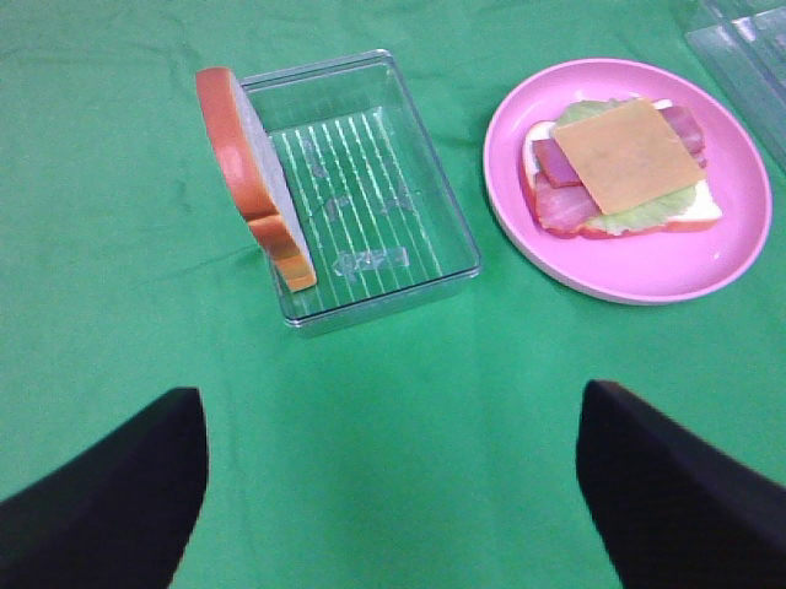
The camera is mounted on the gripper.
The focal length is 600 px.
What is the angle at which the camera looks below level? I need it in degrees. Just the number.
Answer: 68
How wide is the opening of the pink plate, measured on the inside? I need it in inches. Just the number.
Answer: 7.9
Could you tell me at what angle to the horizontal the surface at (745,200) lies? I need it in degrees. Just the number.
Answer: 52
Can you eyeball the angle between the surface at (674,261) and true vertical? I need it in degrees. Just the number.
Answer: 80
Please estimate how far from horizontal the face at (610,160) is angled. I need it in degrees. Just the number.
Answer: 2
